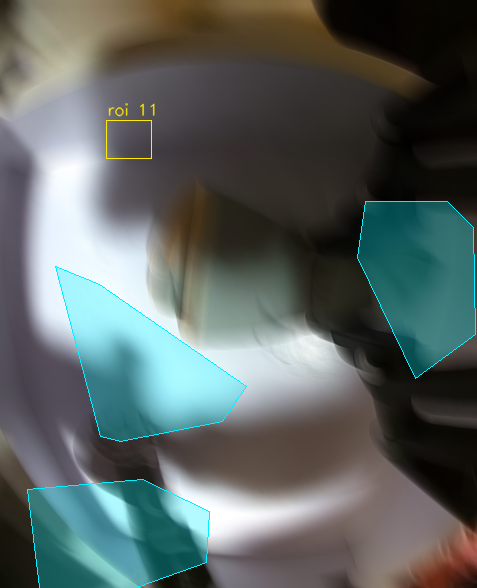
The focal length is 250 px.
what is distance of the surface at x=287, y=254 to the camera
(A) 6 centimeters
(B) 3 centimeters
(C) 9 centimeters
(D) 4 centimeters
(C)
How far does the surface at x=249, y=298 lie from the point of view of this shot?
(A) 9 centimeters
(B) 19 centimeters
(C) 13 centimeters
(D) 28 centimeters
(A)
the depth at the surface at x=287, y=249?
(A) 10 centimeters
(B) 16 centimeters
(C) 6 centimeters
(A)
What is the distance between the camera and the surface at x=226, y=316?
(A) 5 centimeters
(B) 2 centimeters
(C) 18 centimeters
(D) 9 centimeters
(D)
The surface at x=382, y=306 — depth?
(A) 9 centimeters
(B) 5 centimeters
(A)
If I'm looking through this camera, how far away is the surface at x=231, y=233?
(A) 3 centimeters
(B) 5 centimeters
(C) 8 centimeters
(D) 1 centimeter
(C)
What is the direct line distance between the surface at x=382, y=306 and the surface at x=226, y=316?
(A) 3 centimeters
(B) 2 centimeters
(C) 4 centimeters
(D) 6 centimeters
(D)
